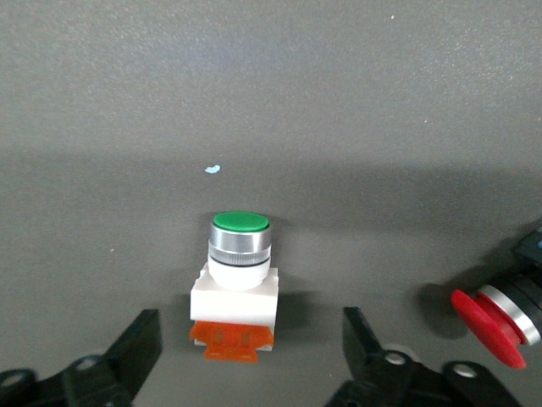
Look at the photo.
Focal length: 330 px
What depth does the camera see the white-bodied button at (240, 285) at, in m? ~0.142 m
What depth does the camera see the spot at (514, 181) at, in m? ~0.154 m
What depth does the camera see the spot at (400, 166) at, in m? ~0.153 m
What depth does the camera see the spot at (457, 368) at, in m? ~0.099 m
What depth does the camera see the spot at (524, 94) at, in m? ~0.144 m
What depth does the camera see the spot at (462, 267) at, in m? ~0.165 m
